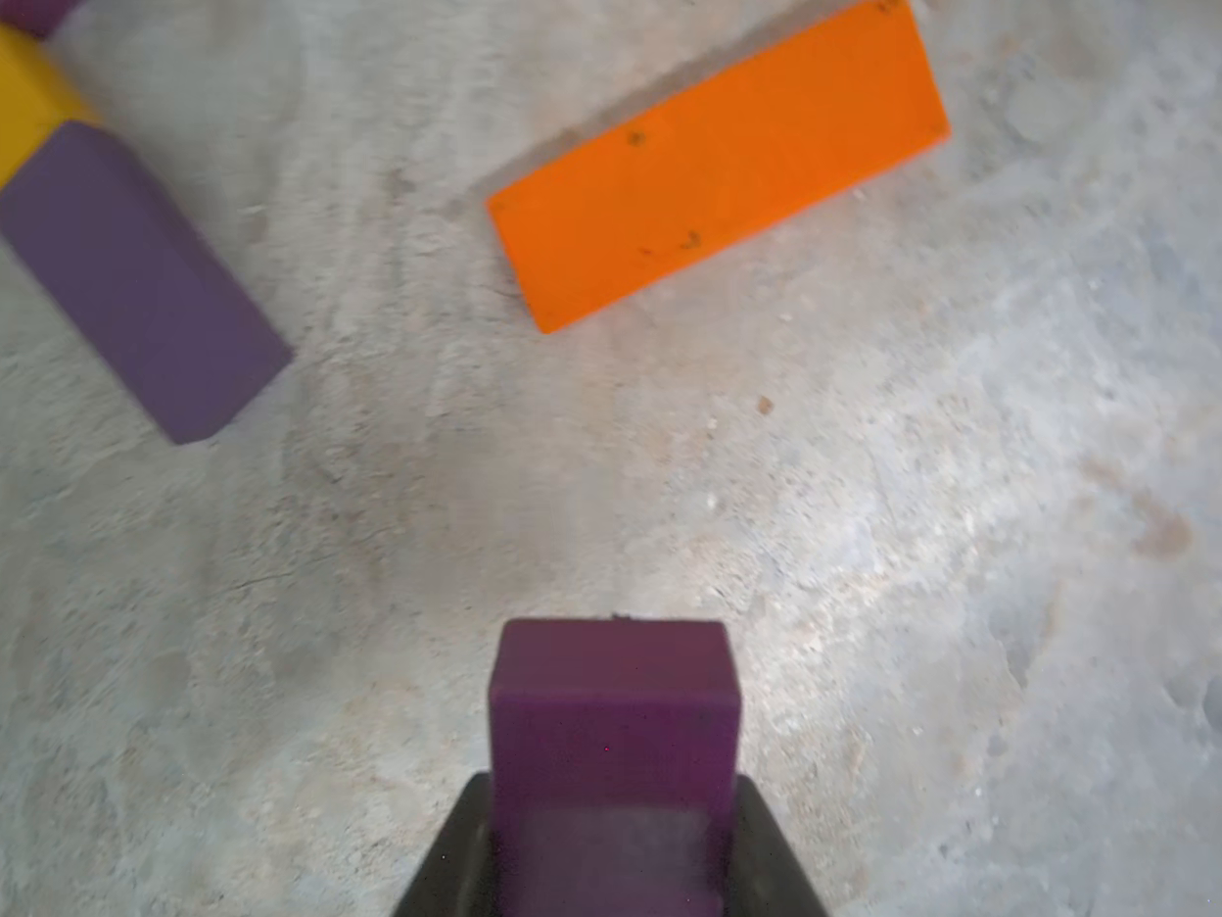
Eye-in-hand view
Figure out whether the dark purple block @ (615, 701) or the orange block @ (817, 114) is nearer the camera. The dark purple block
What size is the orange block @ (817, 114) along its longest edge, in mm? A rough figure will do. Around 86 millimetres
